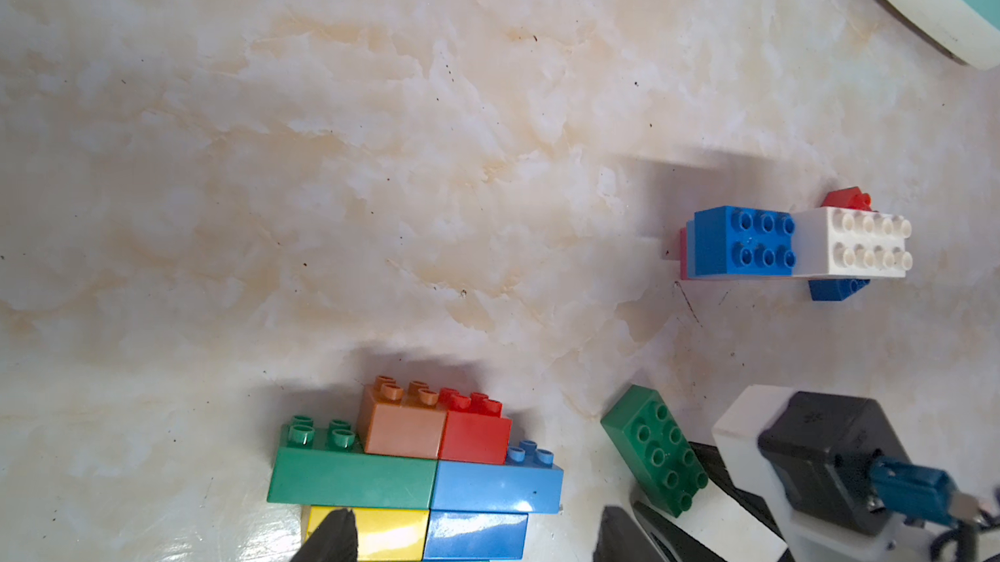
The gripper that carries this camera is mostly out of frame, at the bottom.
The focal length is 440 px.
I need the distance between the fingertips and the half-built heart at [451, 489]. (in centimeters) approx. 9.1 centimetres
